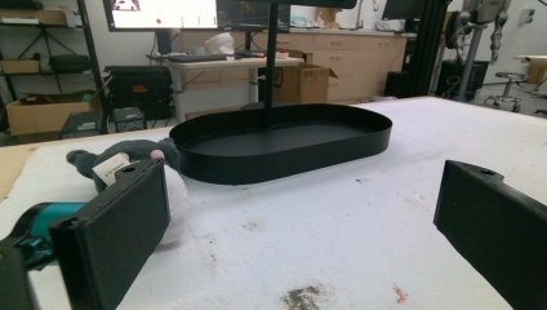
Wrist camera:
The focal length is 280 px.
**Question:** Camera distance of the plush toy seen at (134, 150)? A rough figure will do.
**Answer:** 0.2 metres.

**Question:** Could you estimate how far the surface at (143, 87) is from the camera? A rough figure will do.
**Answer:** 2.4 metres.

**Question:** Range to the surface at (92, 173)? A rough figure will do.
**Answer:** 0.2 metres.

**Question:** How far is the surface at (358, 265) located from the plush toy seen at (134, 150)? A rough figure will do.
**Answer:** 0.2 metres.

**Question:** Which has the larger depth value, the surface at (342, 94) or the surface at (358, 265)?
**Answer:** The surface at (342, 94).

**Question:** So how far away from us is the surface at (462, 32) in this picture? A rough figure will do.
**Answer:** 3.0 metres.

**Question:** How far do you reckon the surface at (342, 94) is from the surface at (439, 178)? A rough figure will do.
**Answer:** 2.7 metres.

